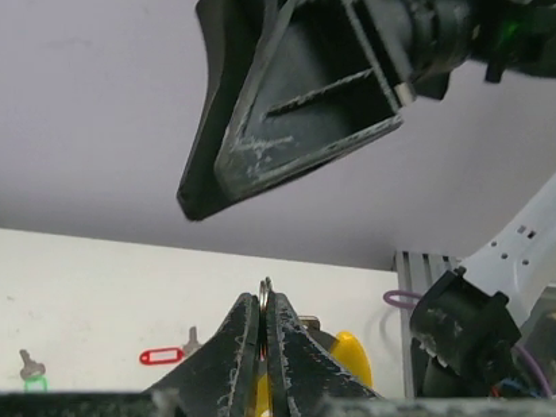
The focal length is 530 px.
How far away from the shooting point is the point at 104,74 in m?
0.747

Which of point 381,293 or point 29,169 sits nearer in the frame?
point 381,293

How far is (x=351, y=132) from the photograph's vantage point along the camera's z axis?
21.7 cm

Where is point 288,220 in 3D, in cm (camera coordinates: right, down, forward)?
(1.5, 1.9, 82.0)

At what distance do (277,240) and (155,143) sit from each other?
0.779 ft

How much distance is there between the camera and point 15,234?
0.816 m

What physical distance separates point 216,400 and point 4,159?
35.10 inches

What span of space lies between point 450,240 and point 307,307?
264 mm

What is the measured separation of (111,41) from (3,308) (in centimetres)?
37.9

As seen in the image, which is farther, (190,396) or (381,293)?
(381,293)

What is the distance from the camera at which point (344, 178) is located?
2.551 ft

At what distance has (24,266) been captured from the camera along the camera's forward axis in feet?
2.413

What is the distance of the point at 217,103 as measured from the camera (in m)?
0.233

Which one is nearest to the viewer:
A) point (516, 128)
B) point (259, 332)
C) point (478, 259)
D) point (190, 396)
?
point (190, 396)

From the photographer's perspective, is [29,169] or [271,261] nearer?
[271,261]

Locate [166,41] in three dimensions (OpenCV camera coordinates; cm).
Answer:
(-14.8, -22.1, 71.0)

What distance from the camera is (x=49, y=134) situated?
80.8 centimetres

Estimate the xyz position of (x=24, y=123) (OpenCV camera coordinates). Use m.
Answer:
(-0.388, -0.130, 0.808)

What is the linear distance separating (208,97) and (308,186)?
0.555 metres

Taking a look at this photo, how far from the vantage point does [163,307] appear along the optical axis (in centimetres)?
66.7

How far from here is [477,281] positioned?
1.533ft

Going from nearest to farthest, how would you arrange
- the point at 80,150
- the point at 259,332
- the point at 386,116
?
the point at 259,332
the point at 386,116
the point at 80,150

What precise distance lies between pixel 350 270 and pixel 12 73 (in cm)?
57.0
